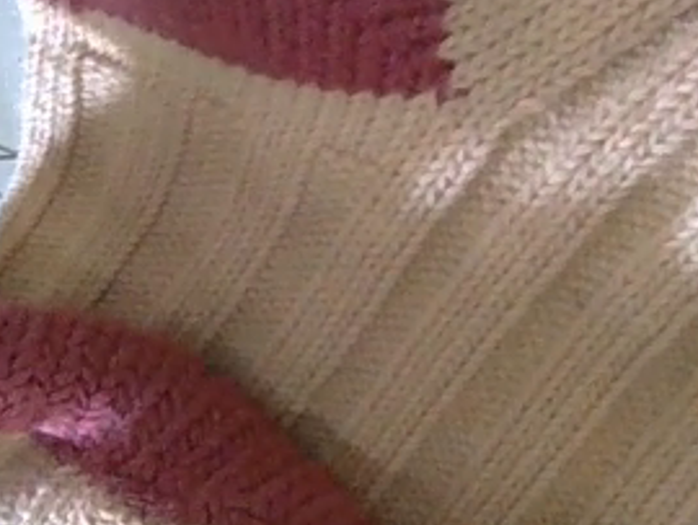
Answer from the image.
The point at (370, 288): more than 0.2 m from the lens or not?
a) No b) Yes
a
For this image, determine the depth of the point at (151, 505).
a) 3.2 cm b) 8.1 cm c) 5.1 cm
b
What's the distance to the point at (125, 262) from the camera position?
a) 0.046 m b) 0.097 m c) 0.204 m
b
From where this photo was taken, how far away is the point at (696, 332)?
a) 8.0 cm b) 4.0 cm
a
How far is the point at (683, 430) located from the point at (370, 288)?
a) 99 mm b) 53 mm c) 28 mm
c
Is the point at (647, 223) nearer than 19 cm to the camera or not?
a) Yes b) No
a
